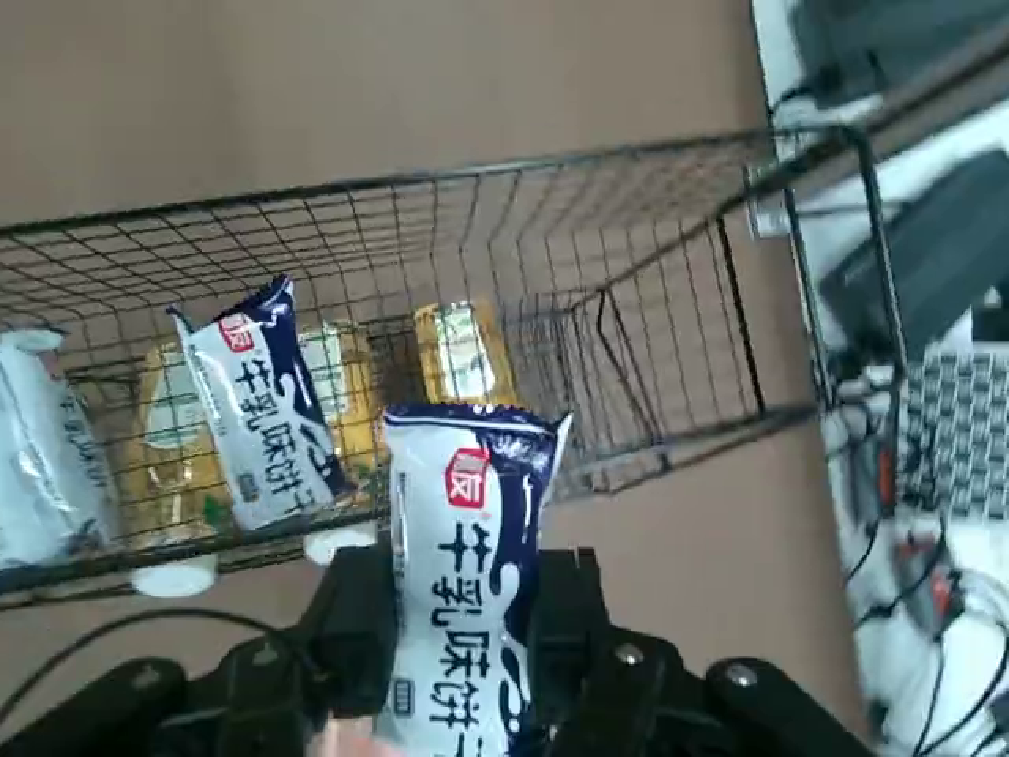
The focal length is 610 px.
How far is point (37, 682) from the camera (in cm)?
54.4
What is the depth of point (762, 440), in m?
0.663
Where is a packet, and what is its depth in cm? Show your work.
Location: (243, 358)
Endpoints: (234, 307), (296, 514)
Size in pixels = sqrt((296 - 234)^2 + (514 - 307)^2) = 216 px
True size ≈ 8.2 cm
Distance = focal length * true size / size in pixels = 610 * 8.2 / 216 = 23.2 cm
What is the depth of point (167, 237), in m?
0.572
